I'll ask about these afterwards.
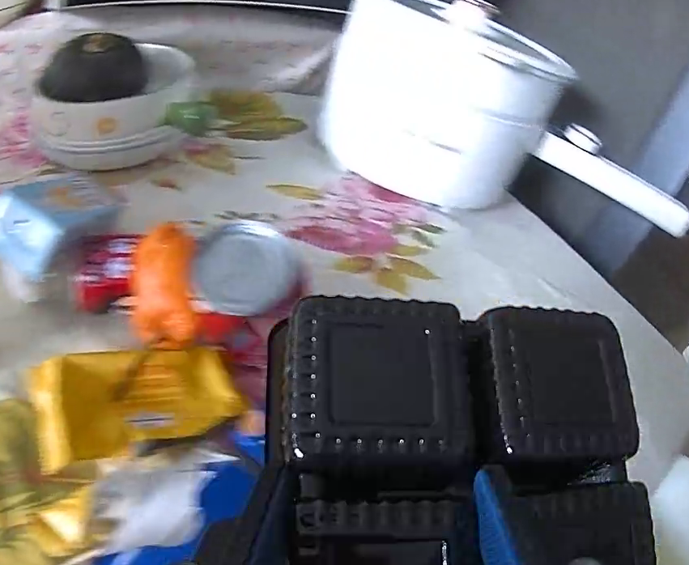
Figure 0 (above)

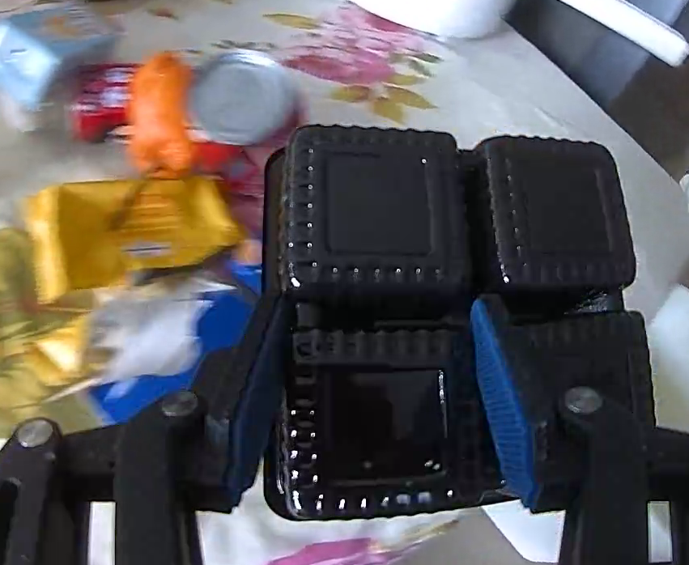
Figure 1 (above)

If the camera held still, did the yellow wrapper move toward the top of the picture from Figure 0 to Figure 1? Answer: yes
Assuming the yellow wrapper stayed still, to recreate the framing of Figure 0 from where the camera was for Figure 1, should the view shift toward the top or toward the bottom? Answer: toward the top
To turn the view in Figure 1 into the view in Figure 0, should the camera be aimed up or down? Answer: up
